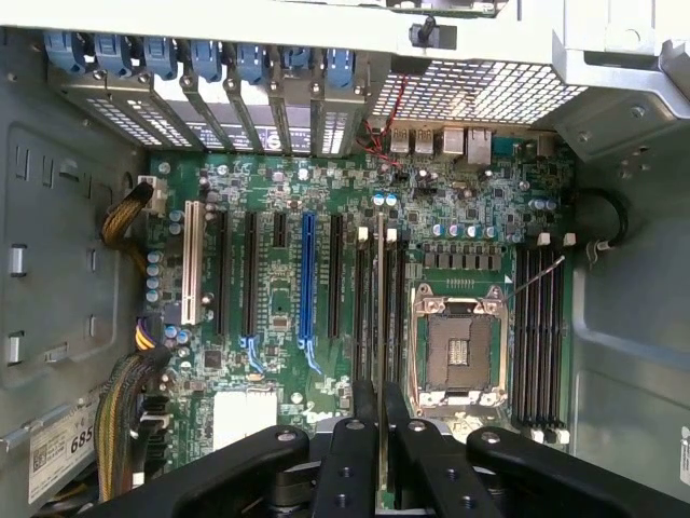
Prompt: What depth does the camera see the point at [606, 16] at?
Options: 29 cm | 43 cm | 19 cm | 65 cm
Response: 19 cm

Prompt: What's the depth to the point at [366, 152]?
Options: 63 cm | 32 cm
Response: 32 cm

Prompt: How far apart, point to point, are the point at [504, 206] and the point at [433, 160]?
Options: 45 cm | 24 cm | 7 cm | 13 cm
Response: 7 cm

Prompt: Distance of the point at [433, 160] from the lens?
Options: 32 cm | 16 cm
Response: 32 cm

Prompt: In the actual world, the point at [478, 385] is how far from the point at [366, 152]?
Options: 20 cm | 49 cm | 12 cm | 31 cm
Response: 20 cm

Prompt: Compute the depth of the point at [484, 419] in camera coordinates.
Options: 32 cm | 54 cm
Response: 32 cm

